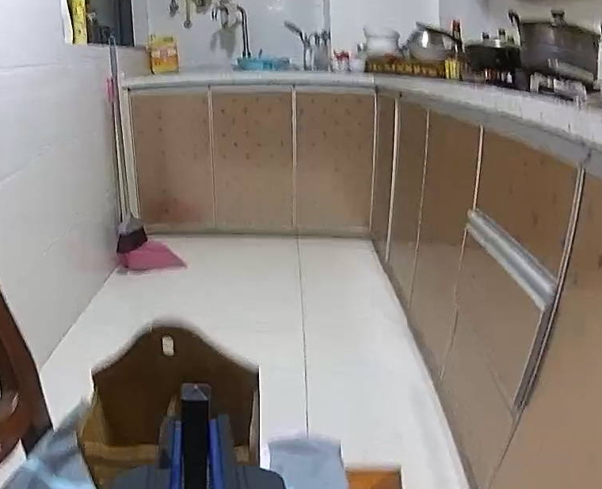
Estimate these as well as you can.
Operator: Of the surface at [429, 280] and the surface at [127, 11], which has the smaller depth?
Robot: the surface at [429, 280]
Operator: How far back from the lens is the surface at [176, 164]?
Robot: approximately 225 cm
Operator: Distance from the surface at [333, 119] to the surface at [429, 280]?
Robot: approximately 104 cm
